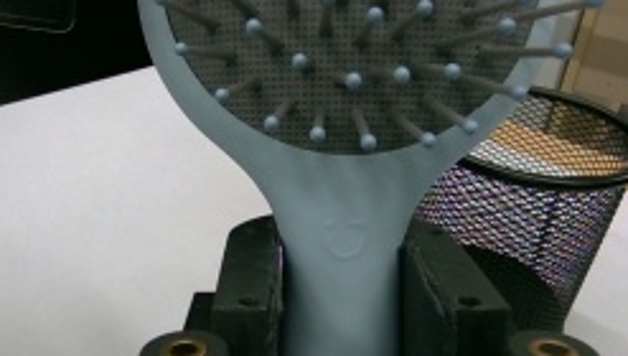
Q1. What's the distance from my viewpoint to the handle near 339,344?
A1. Around 8.4 centimeters.

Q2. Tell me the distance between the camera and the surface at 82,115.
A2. About 44.5 centimeters from the camera.

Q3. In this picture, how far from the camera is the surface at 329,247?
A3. Maybe 8.5 centimeters.

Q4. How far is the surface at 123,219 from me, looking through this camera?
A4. I'd say 32.2 centimeters.

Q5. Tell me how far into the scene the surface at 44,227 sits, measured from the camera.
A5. Around 31.0 centimeters.

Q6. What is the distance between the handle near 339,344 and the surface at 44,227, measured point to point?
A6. Roughly 27.7 centimeters in a straight line.

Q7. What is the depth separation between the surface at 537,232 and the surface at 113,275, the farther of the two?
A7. 7.5 centimeters farther.

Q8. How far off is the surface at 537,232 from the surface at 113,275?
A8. roughly 20.1 centimeters

